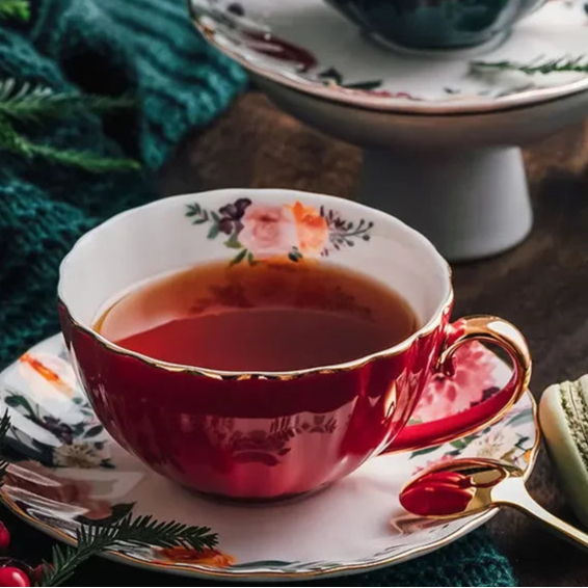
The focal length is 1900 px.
The overall length of the red teacup at x=271, y=406 works out to 113 mm.
Tip to tip, the red tea at x=258, y=318 measures about 84 mm.
The picture puts the teacup handle at x=485, y=407 at a depth of 486 mm.
